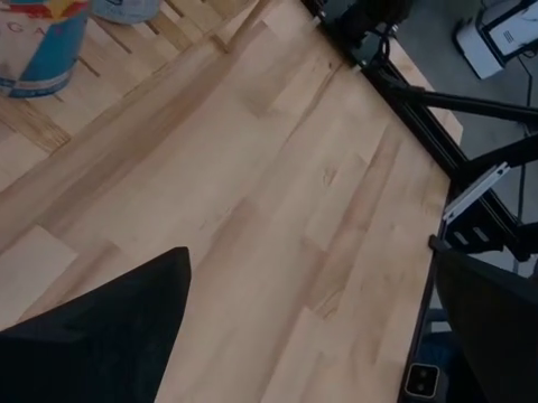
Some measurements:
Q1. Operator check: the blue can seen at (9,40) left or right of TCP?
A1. Left

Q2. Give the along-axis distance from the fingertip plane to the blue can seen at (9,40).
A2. 2.0 in

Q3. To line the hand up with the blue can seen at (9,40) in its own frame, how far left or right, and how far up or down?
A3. 4.5 in left, 2.7 in up

